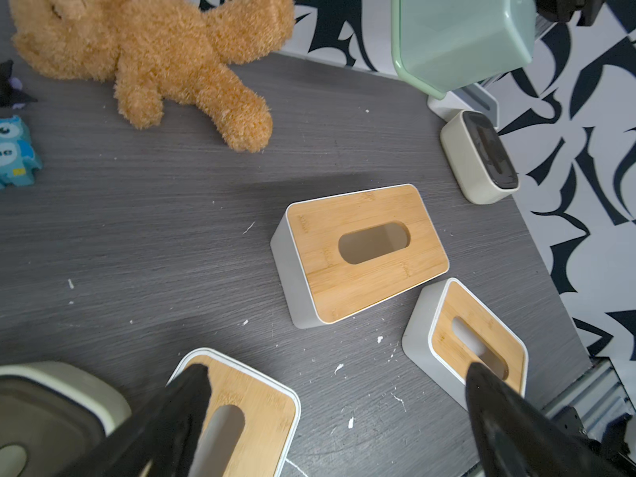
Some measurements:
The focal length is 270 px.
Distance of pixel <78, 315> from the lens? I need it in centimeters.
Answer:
28.0
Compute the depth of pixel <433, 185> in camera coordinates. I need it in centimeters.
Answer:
55.8
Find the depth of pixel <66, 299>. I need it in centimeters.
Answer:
28.0
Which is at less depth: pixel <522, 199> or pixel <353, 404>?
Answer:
pixel <353, 404>
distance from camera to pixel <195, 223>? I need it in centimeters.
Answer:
35.1
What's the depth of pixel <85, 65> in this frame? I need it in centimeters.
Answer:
31.8
